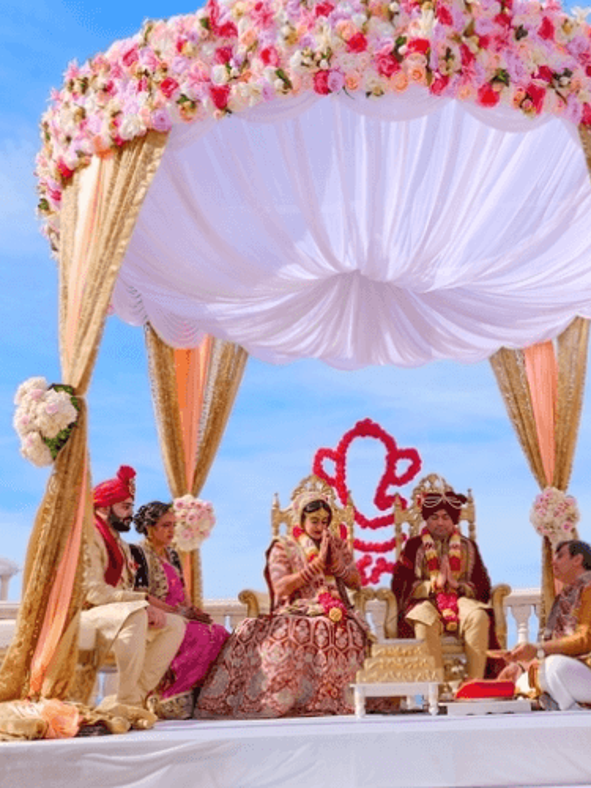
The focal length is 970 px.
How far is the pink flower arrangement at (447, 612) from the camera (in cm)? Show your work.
Edges: (446, 591), (448, 631)
True size ≈ 25.5 cm
Size in the image = √((448 - 446)² + (631 - 591)²) = 40 px
Distance from the camera = focal length × true size / size in the image = 970 × 25.5 / 40 = 618.4 cm
